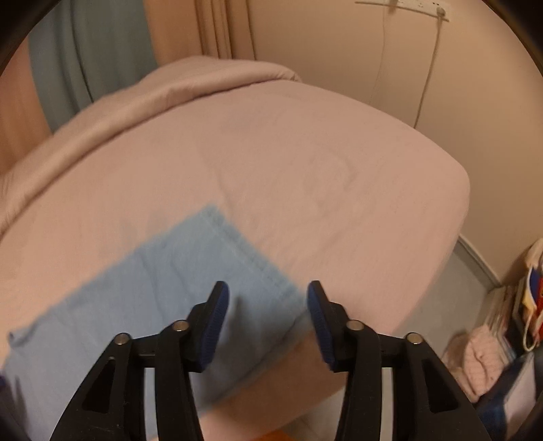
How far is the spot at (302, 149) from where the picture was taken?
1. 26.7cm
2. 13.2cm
1
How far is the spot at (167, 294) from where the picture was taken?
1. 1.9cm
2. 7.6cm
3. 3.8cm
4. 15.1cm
4
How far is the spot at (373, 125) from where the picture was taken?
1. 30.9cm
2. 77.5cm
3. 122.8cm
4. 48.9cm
1
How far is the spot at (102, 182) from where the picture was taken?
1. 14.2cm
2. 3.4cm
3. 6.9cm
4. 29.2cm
4
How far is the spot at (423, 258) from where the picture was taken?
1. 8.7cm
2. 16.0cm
2
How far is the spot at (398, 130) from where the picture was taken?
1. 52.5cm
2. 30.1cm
2
